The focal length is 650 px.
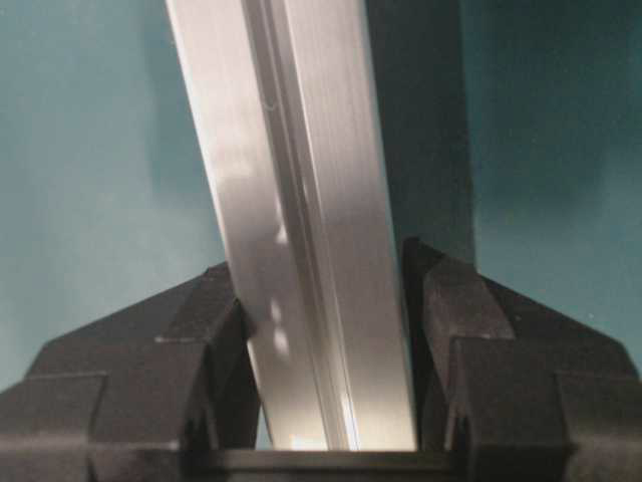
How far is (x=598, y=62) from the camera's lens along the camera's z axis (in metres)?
0.16

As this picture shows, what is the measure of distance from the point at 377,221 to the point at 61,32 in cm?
9.9

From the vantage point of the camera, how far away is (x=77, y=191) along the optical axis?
17.5 centimetres

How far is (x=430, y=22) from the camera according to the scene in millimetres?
154

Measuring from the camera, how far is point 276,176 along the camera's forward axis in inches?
4.29

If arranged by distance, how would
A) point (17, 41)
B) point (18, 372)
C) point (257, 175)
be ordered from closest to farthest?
1. point (257, 175)
2. point (17, 41)
3. point (18, 372)

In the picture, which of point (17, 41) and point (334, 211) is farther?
point (17, 41)

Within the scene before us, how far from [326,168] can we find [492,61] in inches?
2.88

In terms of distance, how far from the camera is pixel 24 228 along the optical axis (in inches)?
7.07

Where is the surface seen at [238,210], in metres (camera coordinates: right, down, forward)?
(-0.013, -0.007, 0.112)

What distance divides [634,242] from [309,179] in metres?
0.11

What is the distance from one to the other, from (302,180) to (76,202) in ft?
0.29

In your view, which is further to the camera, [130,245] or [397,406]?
[130,245]

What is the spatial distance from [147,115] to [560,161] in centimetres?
10.6

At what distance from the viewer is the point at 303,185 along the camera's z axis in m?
0.11

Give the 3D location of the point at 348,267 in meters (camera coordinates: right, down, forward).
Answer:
(0.006, 0.003, 0.114)

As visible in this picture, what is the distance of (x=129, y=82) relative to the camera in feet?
0.54

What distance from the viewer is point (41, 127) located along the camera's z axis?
0.551 ft

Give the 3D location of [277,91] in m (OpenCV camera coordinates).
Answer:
(-0.006, -0.026, 0.105)

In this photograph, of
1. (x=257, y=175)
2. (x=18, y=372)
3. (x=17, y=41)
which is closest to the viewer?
(x=257, y=175)

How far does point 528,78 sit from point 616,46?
0.071 ft

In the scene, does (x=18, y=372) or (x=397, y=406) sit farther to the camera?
(x=18, y=372)

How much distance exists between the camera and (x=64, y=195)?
175mm
